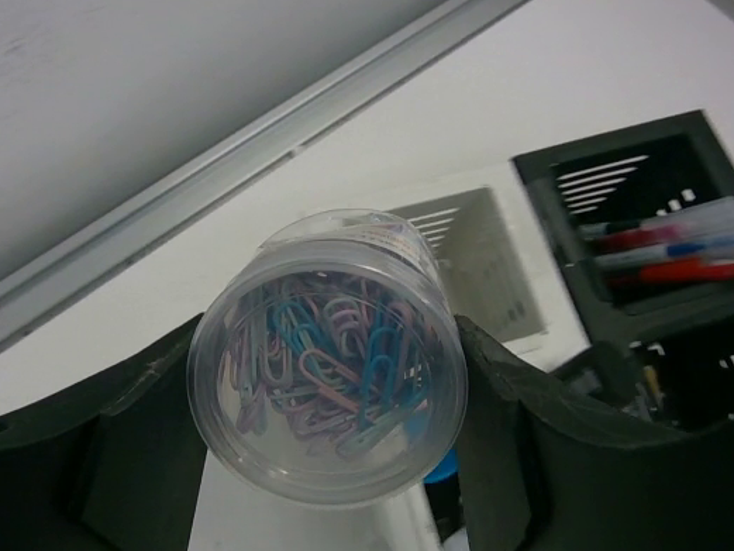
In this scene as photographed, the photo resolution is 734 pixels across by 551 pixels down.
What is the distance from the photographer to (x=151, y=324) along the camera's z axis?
1.195 ft

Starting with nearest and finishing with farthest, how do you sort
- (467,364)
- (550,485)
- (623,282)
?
(550,485) < (467,364) < (623,282)

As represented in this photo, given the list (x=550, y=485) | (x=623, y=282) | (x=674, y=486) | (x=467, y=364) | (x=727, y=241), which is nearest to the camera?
(x=674, y=486)

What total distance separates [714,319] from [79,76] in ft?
1.193

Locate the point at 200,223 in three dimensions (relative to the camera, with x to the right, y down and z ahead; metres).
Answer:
(-0.119, -0.037, 0.389)

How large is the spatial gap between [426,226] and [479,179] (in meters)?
0.041

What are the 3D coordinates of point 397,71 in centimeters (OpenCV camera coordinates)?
(2.6, -17.1, 45.7)

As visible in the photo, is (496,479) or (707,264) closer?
(496,479)

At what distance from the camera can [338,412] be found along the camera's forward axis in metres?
0.134

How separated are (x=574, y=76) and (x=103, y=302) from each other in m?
0.395

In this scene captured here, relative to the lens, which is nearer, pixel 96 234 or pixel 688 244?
pixel 688 244

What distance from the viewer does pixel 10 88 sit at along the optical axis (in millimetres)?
298

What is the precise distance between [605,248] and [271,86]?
285 millimetres

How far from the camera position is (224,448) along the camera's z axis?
12.7 centimetres

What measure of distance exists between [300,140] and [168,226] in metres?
0.121

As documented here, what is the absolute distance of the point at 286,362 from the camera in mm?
132

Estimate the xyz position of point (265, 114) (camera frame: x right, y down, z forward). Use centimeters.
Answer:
(-8.2, -13.0, 44.0)

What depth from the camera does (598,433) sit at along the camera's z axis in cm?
7.0

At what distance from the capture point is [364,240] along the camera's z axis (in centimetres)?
14.0

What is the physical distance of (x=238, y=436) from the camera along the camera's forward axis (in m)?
0.127

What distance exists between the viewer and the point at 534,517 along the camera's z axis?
0.077 metres

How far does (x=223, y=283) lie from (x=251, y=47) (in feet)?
0.568
